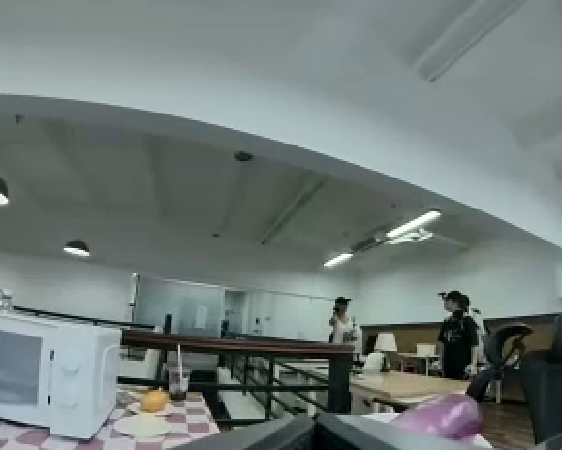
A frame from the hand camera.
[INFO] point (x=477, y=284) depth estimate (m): 4.00
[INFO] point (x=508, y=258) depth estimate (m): 3.64
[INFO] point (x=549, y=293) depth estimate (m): 2.89
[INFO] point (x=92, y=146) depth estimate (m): 3.39
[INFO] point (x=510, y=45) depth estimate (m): 1.89
